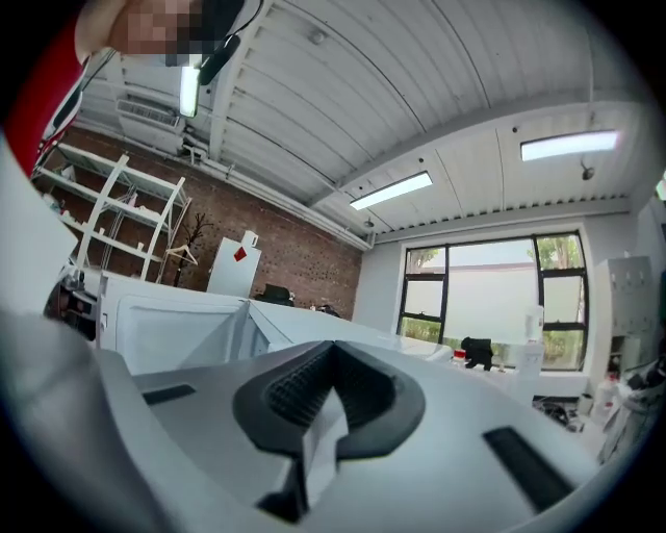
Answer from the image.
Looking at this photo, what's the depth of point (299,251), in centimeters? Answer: 294
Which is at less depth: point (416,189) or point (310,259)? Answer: point (416,189)
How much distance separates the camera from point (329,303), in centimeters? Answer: 329
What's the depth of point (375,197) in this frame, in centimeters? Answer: 195
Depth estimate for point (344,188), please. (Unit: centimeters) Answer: 217
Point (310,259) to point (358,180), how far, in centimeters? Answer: 172
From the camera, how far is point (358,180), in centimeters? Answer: 195
